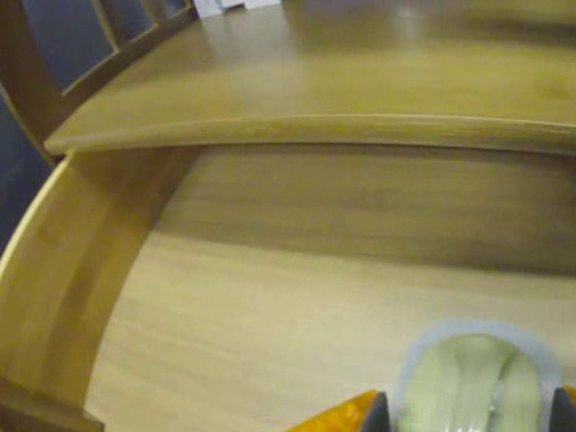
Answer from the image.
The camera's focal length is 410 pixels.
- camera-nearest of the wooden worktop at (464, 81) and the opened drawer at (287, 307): wooden worktop
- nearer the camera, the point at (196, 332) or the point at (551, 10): point at (551, 10)
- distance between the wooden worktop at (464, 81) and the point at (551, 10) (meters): 0.117
